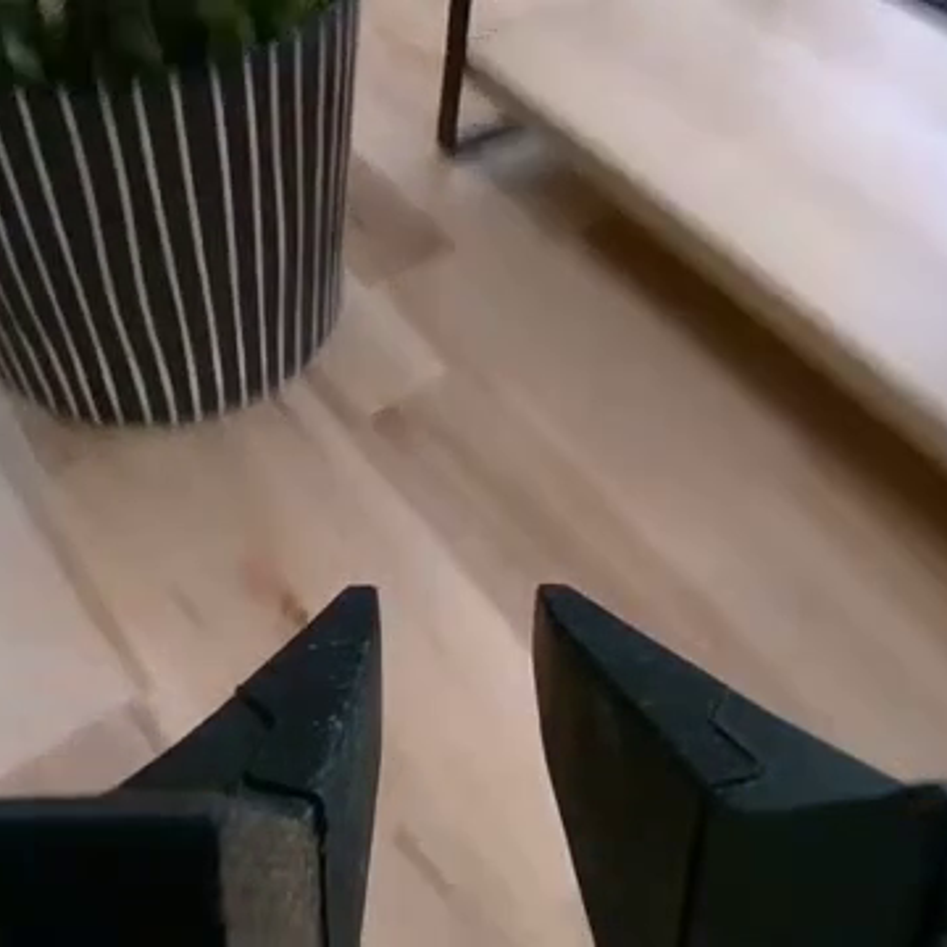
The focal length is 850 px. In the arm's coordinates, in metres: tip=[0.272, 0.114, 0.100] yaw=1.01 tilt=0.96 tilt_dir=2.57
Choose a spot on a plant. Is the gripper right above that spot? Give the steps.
Plant: pixel (11, 40)
Spot straight below the gripper: (419, 826)
Gap right in the picture ≈ -0.086 m
Gap up in the picture ≈ 0.117 m
Picture right, in the arm's axes = (cos(yaw), sin(yaw)) = (cos(1.01), sin(1.01)) = (0.532, 0.847)
Picture up, in the arm's axes = (-sin(yaw), cos(yaw)) = (-0.847, 0.532)
Move = gap right · picture right + gap up · picture up = -0.086 · (0.532, 0.847) + 0.117 · (-0.847, 0.532) = (-0.145, -0.011) m
New position = tip + move = (0.272, 0.114) + (-0.145, -0.011) = (0.127, 0.103) m
Length of the move = √((-0.145)² + (-0.011)²) = 0.145 m
Lined up (within 0.02 m)? 0.145 ≥ 0.02, so no
